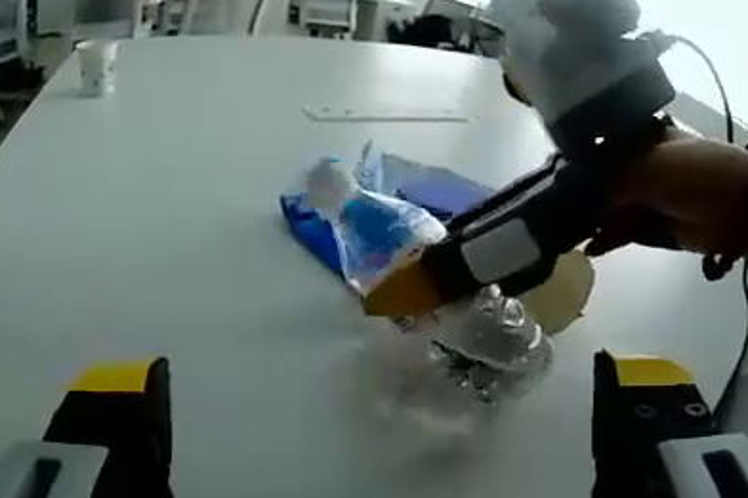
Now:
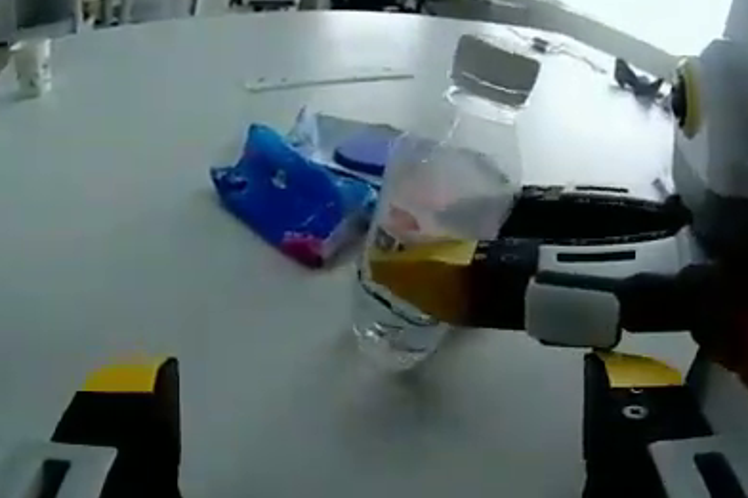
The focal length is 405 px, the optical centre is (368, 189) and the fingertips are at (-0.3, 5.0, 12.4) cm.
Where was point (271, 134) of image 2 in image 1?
[340, 168]
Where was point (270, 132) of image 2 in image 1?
[339, 166]
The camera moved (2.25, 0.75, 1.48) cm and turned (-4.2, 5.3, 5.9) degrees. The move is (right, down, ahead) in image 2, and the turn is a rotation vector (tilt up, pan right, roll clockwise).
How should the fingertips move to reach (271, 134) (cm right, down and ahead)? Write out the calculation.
In image 1: (340, 168)
Lens distortion: too large to triangulate
Depth by eye ≈ 32.9 cm
Right of the camera ≈ -8.1 cm
Down from the camera ≈ -4.6 cm
Offset = (right, down, depth) - fingertips = (-8.1, -4.6, 32.9) - (-0.3, 5.0, 12.4) = (-7.8, -9.6, 20.5) cm
Between the fingers? no
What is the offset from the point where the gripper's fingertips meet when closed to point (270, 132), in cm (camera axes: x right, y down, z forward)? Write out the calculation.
In image 1: (339, 166)
Lens distortion: too large to triangulate
Depth by eye ≈ 32.9 cm
Right of the camera ≈ -8.3 cm
Down from the camera ≈ -4.8 cm
Offset = (right, down, depth) - fingertips = (-8.3, -4.8, 32.9) - (-0.3, 5.0, 12.4) = (-8.0, -9.8, 20.5) cm
Between the fingers? no
